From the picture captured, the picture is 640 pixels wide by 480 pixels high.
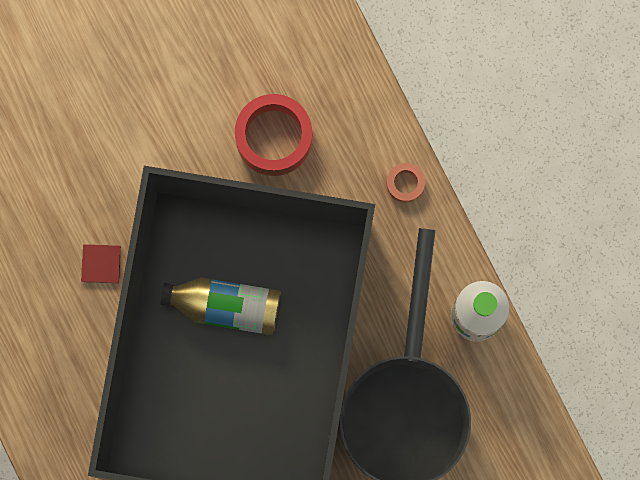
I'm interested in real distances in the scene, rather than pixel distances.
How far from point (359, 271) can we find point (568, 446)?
39.3cm

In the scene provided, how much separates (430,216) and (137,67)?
44.7cm

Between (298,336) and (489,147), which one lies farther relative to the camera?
(489,147)

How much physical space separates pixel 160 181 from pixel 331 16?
1.147ft

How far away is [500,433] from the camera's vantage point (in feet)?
9.971

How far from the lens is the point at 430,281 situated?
3.065 m

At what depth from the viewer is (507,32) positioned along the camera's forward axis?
4.068 meters

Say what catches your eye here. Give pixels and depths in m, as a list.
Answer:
- bottle [479,311]: 2.896 m

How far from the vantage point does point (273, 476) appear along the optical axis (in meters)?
3.028

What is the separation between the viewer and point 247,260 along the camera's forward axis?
10.056 feet

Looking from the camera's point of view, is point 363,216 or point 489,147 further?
point 489,147

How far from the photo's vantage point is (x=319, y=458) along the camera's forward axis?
3.031 m

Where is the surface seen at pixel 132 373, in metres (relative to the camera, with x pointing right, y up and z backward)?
(-0.250, -0.178, -3.045)

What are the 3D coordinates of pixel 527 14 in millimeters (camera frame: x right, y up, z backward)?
(371, 403, -4072)

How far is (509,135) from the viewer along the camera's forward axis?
4043 millimetres

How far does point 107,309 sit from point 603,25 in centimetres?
137.0

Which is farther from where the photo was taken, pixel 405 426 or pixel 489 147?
pixel 489 147

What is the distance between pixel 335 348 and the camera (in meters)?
3.050
